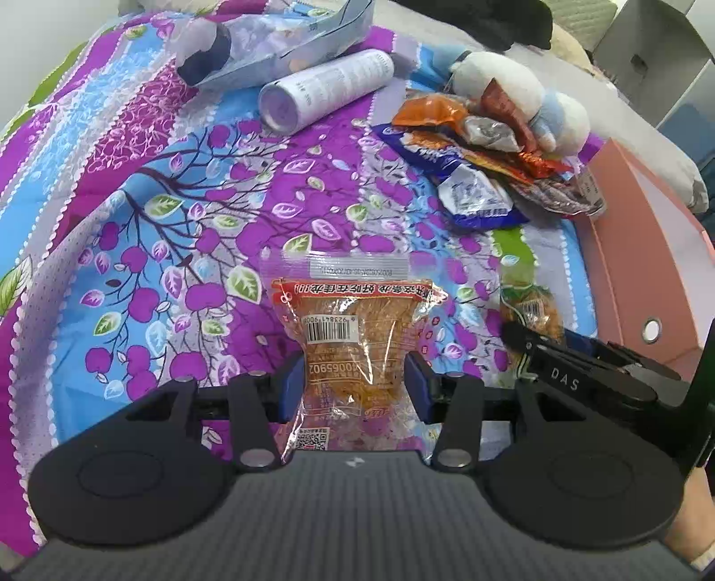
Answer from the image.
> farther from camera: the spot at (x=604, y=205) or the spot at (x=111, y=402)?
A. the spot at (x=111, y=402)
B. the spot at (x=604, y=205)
B.
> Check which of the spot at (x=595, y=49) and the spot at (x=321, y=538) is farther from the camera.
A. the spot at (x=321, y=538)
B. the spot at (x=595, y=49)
B.
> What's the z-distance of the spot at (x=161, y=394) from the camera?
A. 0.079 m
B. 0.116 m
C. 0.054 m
A.
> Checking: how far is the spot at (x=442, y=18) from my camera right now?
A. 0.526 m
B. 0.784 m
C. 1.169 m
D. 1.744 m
A.
